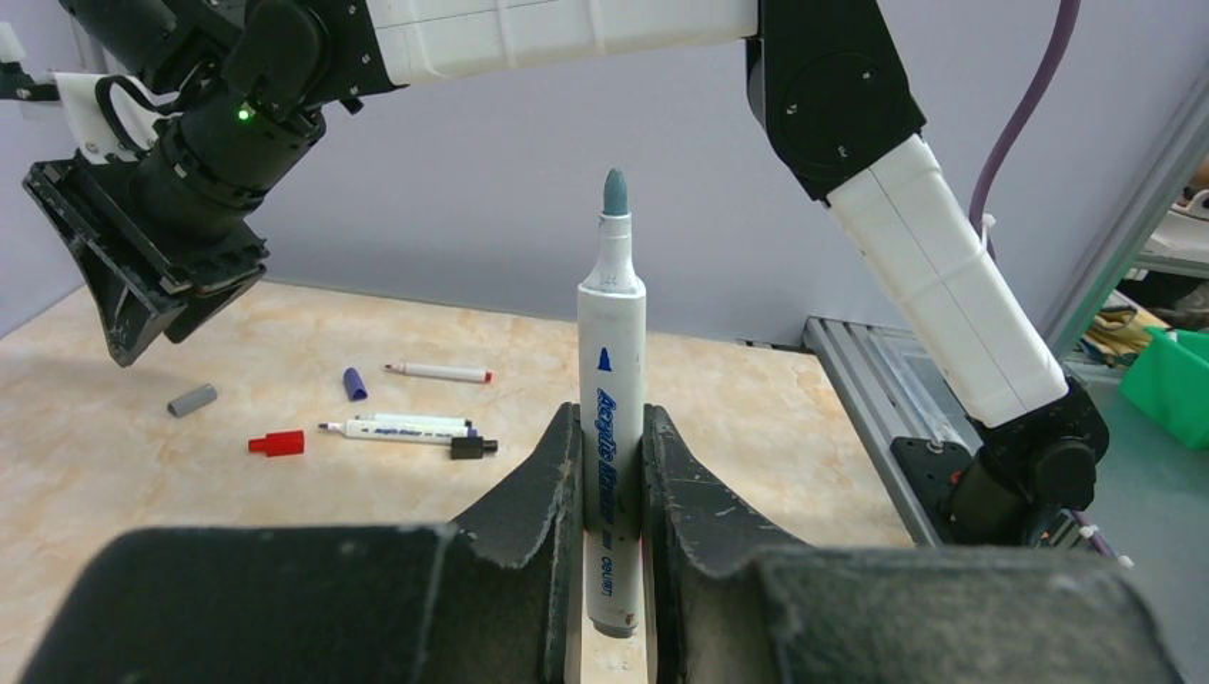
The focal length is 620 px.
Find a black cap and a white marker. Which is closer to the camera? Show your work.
Black cap: at (468, 448), depth ~ 44.5 cm
White marker: at (610, 291), depth ~ 11.0 cm
Compare the depths: 11.0 < 44.5
Closer to the camera: white marker
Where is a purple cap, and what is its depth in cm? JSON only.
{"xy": [354, 385], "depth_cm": 48.4}
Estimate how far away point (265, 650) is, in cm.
3.0
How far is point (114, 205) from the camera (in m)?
0.34
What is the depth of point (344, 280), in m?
0.69
